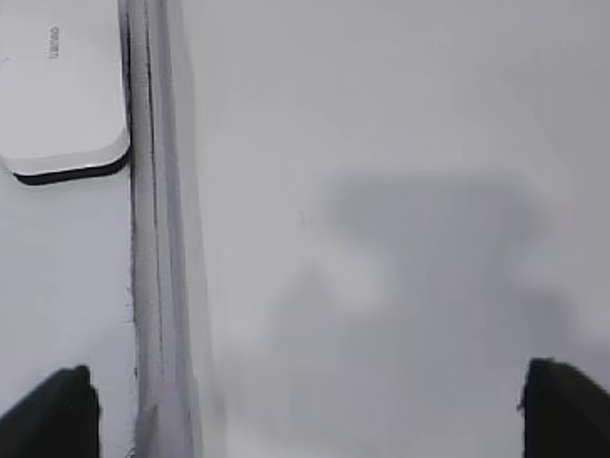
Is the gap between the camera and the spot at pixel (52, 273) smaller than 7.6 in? No
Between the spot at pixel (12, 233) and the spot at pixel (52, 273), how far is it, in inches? 1.2 in
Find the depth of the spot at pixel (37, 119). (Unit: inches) 14.9 in
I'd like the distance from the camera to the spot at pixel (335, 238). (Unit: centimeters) 38.0 cm
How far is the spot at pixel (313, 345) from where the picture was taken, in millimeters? 346 mm
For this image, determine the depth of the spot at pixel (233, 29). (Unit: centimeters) 47.2 cm
